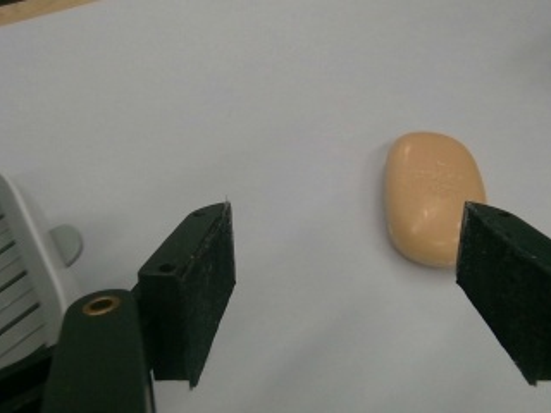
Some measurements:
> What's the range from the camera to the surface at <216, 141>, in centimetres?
25.2 centimetres
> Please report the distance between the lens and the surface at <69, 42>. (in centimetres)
31.6 centimetres
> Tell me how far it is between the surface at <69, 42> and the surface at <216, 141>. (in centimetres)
16.8 centimetres
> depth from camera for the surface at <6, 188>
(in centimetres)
15.9 centimetres
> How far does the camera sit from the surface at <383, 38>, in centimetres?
32.2 centimetres
